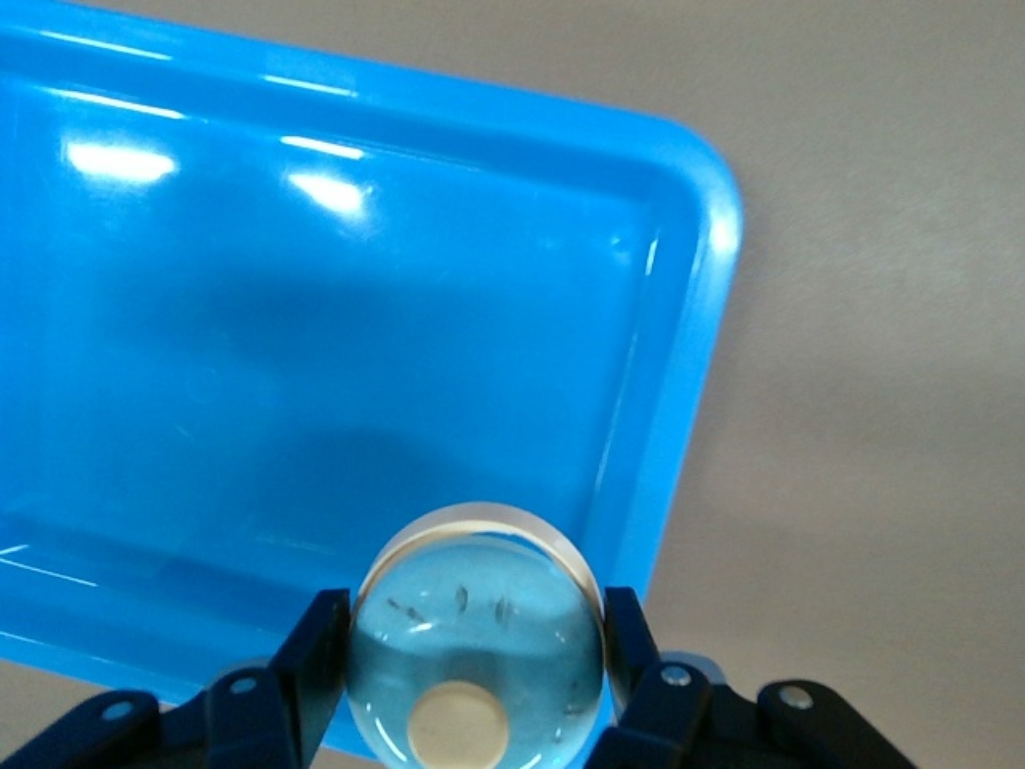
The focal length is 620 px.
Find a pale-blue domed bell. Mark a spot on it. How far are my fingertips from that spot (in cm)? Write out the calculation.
Where the fingertips would meet: at (475, 612), depth ≈ 16.4 cm
Pale-blue domed bell: at (478, 636), depth ≈ 12.3 cm
Forward = object depth − fingertip depth = 12.3 − 16.4 = -4.1 cm
Right of the fingertips ≈ 0.3 cm
Down from the fingertips ≈ -1.0 cm
Total distance = √(forward² + right² + down²) = √((-4.1)² + 0.3² + (-1.0)²) = 4.2 cm
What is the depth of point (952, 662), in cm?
25.3
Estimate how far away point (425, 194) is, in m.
0.240
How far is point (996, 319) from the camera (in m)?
0.228
